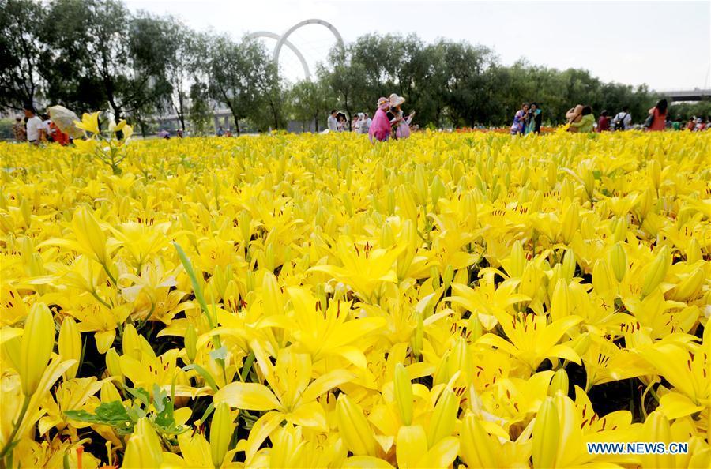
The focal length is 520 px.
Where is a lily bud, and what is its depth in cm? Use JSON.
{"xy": [35, 347], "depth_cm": 52.5}
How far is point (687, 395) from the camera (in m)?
0.52
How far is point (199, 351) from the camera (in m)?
0.59
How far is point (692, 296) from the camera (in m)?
0.64
